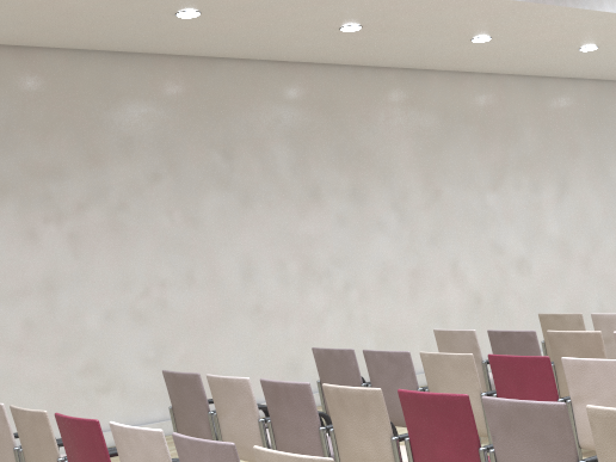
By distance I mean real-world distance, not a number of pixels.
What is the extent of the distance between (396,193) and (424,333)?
158cm

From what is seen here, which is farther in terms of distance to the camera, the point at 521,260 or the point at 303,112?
the point at 521,260

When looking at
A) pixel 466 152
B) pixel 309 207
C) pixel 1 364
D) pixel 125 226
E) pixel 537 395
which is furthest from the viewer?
pixel 466 152

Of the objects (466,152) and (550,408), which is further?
(466,152)

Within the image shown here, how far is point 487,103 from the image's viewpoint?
41.4ft

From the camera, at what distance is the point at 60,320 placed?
29.8 ft

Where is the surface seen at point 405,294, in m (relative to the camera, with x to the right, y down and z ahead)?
(1.06, 0.69, 11.59)

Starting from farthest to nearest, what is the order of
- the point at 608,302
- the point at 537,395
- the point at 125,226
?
the point at 608,302 > the point at 125,226 > the point at 537,395

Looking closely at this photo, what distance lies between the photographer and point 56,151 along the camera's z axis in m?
9.16

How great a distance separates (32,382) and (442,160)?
5.42 m

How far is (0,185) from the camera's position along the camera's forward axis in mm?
8827

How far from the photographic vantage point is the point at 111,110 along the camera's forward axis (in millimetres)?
9518

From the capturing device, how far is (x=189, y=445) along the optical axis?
13.5ft

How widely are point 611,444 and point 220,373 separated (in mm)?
6319

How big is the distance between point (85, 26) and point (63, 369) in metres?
2.91

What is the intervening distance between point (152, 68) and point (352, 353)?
3934mm

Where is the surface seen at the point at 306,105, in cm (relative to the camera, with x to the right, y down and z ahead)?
(-2, -129, 1091)

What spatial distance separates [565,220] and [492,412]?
9.20 meters

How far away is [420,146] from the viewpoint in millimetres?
11888

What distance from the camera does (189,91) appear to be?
32.9 feet

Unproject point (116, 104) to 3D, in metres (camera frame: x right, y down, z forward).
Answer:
(-1.73, -1.14, 9.55)

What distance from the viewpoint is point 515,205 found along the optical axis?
12.8 meters

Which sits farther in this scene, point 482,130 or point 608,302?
point 608,302
